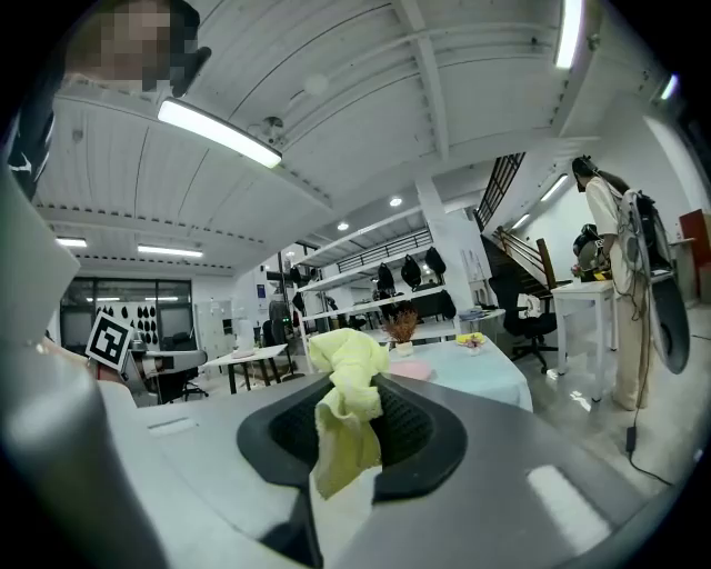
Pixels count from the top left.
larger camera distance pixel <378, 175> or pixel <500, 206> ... pixel <500, 206>
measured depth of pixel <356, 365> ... 0.3 feet
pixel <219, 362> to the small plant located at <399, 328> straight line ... 5.2 feet
